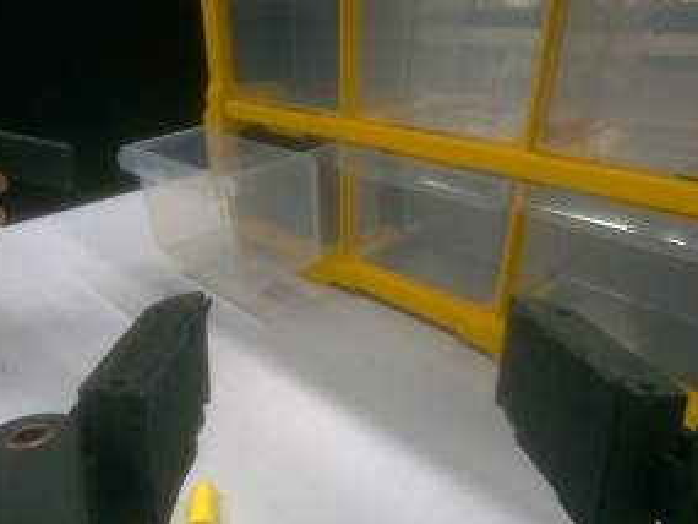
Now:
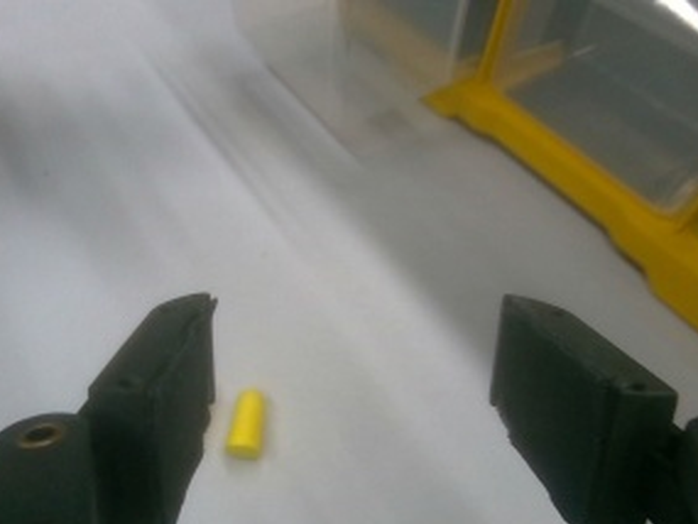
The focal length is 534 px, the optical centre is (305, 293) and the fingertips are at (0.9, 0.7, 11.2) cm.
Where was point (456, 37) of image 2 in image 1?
[317, 230]
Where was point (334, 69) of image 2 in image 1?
[236, 267]
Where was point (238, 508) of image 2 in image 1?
out of view
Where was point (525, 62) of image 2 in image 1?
[371, 238]
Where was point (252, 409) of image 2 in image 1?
[205, 495]
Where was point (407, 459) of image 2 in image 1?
[351, 519]
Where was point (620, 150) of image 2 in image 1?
[448, 278]
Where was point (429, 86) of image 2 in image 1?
[305, 263]
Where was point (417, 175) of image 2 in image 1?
[312, 325]
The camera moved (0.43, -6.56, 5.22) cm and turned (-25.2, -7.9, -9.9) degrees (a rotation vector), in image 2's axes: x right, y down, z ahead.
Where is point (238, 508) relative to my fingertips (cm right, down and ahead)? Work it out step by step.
Match in image 1: out of view, so can't triangulate
Depth ≈ 18.1 cm
Right of the camera = (x - centre x) * depth / focal length = (238 - 305) * 18.1 / 534 = -2.3 cm
Down from the camera = (y - centre y) * depth / focal length = (508 - 293) * 18.1 / 534 = 7.3 cm
Offset = (right, down, depth) - fingertips = (-2.3, 7.3, 18.1) - (0.9, 0.7, 11.2) = (-3.2, 6.6, 6.9) cm
Is that point where the fingertips would close? no
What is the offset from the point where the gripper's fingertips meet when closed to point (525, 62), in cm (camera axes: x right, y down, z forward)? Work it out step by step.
Match in image 1: (371, 238)
Lens distortion: small
Without the rotation = (371, 238) rotated by (25.2, 7.9, 9.9) degrees = (499, -11)
Shift in y = -11 - 62 = -73 px
Pixels from centre = -11 - 293 = -304 px
Depth = (focal length * move down - pixels from centre * move ahead) / shift = (534 * (-6.56) - (-304) * 5.22) / (-73) = (-3503.04 - (-1586.88)) / (-73) = -1916.16 / (-73) = 26.2 cm
Right of the camera = (x - centre x) * depth / focal length = (525 - 305) * 26.2 / 534 = 10.8 cm
Down from the camera = (y - centre y) * depth / focal length = (62 - 293) * 26.2 / 534 = -11.3 cm
Offset = (right, down, depth) - fingertips = (10.8, -11.3, 26.2) - (0.9, 0.7, 11.2) = (9.9, -12.0, 15.0) cm
Is that point where the fingertips would close? no
